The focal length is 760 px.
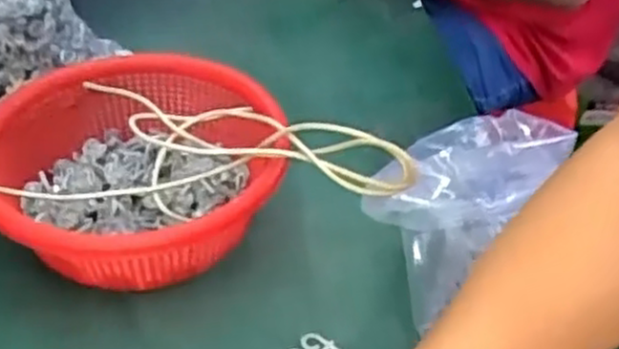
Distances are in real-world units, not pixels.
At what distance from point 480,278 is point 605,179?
0.239 ft

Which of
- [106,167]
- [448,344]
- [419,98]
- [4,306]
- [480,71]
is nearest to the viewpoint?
[448,344]

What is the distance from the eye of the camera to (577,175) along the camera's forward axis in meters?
0.35

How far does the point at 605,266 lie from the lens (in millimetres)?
336

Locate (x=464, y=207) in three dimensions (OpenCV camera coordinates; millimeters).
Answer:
(101, 22, 489)

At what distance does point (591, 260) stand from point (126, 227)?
1.157ft

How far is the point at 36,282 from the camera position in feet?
1.82

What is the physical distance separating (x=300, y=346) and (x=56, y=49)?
348 millimetres

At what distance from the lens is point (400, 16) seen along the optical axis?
86.0 cm

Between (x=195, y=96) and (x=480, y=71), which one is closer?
(x=195, y=96)

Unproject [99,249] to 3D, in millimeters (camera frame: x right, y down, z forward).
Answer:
(-133, 47, 484)

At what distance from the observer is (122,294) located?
0.55 m

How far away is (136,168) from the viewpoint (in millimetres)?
613

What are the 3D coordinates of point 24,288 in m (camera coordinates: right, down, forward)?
(-0.204, 0.081, 0.547)

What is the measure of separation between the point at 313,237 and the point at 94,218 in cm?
16.3

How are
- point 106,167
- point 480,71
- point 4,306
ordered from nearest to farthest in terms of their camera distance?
1. point 4,306
2. point 106,167
3. point 480,71

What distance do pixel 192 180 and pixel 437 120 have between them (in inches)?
10.83

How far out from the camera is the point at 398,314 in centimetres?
54.2

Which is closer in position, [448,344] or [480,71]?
[448,344]

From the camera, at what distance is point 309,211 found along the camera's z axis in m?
0.57

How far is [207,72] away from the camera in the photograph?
2.117ft

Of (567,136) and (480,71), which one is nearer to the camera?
(567,136)

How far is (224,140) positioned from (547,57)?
0.58 metres
